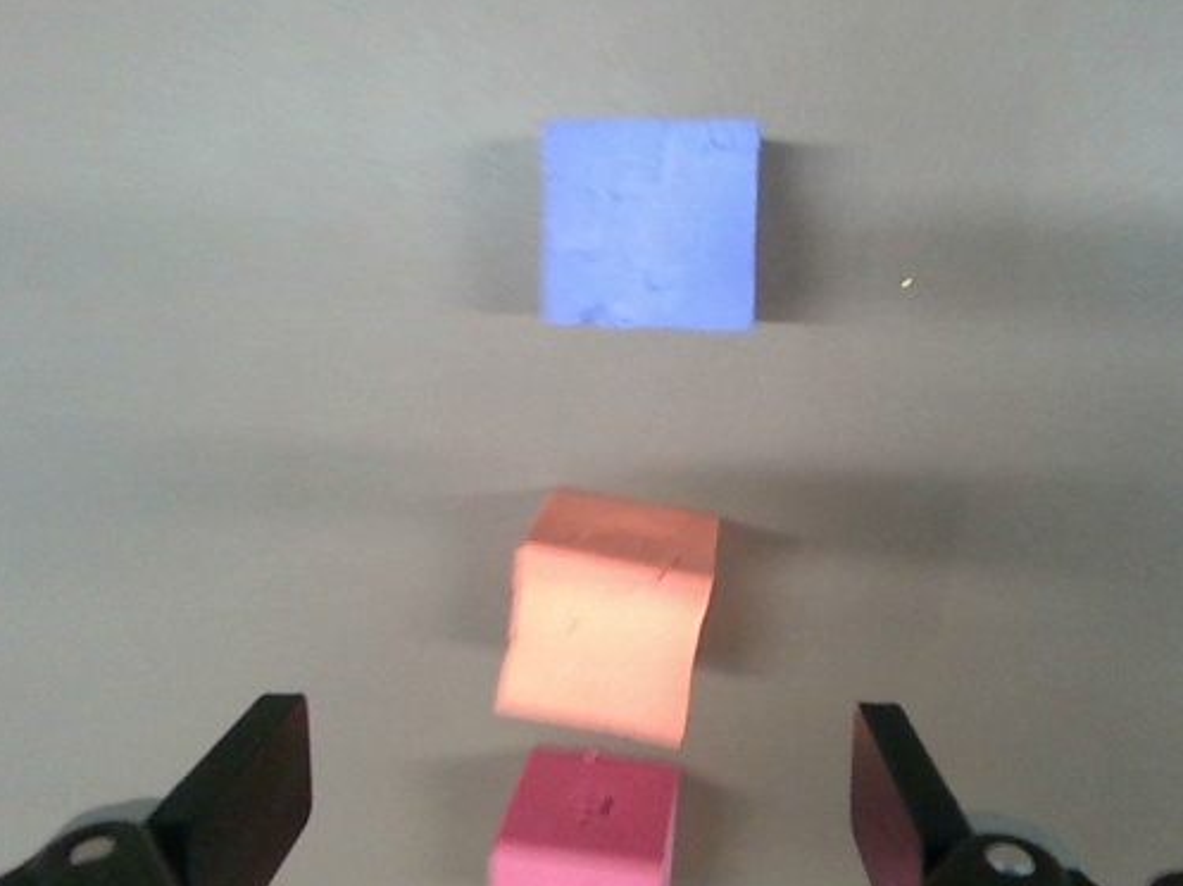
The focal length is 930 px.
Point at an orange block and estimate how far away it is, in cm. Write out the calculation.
Position in the image: (608, 622)
Edge pixels: (582, 728), (628, 502)
Span in the image = sqrt((628 - 582)^2 + (728 - 502)^2) = 231 px
Physical span: about 7.9 cm
Depth = focal length * physical span / span in the image = 930 * 7.9 / 231 = 31.8 cm
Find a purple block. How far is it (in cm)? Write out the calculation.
Position in the image: (653, 225)
Edge pixels: (541, 226), (758, 226)
Span in the image = 758 - 541 = 217 px
Physical span: about 6.2 cm
Depth = focal length * physical span / span in the image = 930 * 6.2 / 217 = 26.6 cm
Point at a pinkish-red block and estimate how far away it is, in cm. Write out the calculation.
Position in the image: (584, 858)
Edge pixels: (492, 855), (670, 870)
Span in the image = sqrt((670 - 492)^2 + (870 - 855)^2) = 179 px
Physical span: about 6.2 cm
Depth = focal length * physical span / span in the image = 930 * 6.2 / 179 = 32.2 cm
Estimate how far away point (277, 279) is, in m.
0.341
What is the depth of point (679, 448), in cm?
33.7
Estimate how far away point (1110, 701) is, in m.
0.338
